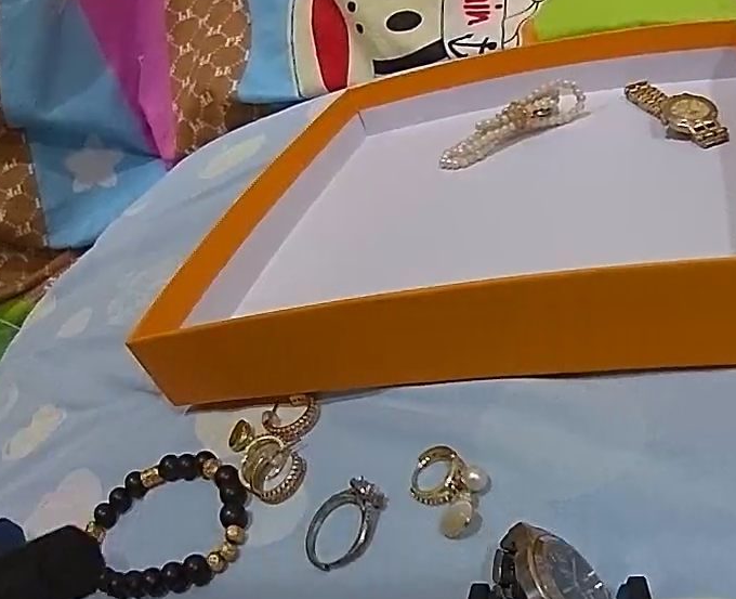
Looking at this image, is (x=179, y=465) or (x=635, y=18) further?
(x=635, y=18)

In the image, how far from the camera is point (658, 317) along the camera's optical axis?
142mm

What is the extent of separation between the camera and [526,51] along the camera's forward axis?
31.4 centimetres

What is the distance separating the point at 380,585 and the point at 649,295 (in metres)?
0.09

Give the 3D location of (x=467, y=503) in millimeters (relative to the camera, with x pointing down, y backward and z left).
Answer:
(45, -144, -22)

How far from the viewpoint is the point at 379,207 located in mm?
289

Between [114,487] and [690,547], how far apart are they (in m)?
0.18

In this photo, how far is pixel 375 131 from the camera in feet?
1.20

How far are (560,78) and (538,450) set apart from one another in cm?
22.4

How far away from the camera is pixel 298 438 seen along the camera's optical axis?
19.4cm

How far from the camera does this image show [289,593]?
151mm

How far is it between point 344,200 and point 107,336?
0.14 metres

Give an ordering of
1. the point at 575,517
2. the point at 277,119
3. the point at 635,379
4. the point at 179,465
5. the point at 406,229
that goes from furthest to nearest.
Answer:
1. the point at 277,119
2. the point at 406,229
3. the point at 179,465
4. the point at 635,379
5. the point at 575,517

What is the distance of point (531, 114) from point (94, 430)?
0.748 ft

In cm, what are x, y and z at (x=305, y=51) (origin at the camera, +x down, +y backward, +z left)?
(-21.3, -55.3, 6.3)

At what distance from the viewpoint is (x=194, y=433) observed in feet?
0.73

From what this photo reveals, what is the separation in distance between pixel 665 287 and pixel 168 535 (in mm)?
155

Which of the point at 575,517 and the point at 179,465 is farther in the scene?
the point at 179,465

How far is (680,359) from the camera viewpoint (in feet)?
0.48

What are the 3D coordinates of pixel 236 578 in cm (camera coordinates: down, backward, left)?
(7.0, -16.3, 3.7)

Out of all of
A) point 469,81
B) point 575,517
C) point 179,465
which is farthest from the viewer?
point 469,81

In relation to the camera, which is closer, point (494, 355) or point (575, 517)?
point (575, 517)

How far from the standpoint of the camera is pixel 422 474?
0.528 ft
